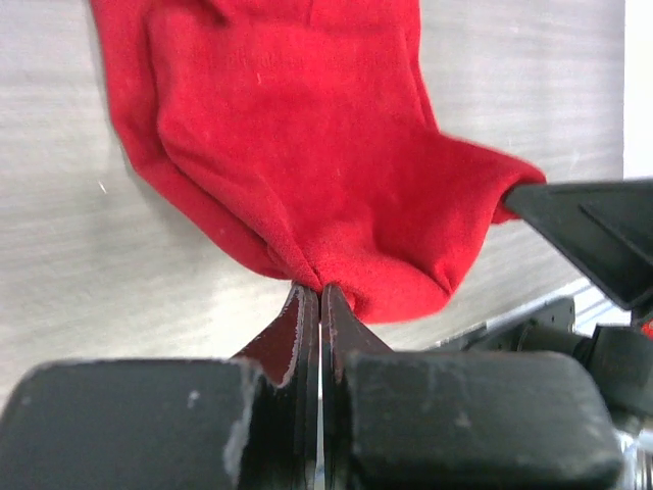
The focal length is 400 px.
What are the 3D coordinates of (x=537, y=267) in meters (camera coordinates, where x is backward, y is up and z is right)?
(-0.446, -0.023, 0.235)

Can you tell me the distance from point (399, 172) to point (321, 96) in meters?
0.074

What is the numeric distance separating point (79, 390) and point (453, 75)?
38.4 centimetres

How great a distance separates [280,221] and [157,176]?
0.243 feet

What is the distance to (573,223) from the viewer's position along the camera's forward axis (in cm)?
20.2

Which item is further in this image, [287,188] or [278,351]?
[287,188]

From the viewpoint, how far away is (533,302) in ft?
1.472

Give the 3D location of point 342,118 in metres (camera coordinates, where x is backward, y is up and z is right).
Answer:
(-0.278, 0.089, 0.010)

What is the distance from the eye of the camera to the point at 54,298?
210 mm

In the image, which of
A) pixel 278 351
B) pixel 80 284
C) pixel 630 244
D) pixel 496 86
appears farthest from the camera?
pixel 496 86

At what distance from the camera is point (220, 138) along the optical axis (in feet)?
0.757

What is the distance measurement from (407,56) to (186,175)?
19.1cm

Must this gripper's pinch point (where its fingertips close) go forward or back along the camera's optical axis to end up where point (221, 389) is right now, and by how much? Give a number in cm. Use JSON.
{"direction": "back", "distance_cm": 11.6}

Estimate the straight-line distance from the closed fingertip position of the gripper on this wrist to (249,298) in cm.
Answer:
12.9

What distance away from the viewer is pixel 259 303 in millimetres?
272

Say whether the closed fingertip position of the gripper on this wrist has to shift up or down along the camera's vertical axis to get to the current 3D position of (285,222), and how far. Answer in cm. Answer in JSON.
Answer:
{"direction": "up", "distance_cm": 3.2}

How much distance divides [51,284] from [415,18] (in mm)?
307

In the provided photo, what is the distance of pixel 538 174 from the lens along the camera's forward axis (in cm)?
21.3

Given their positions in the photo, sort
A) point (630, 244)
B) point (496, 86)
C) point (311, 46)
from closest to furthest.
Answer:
point (630, 244) → point (311, 46) → point (496, 86)

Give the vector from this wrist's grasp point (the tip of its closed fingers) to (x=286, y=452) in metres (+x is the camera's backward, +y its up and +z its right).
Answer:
(0.091, -0.012, -0.003)

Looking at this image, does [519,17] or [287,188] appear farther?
[519,17]

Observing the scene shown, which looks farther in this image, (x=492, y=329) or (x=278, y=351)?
(x=492, y=329)

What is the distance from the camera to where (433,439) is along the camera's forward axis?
3.0 centimetres

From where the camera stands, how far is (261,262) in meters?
0.215

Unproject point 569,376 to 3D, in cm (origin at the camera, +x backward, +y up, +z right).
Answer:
(-3.4, -1.1, 2.1)

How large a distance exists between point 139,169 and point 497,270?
0.342 meters

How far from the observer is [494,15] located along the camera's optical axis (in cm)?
37.5
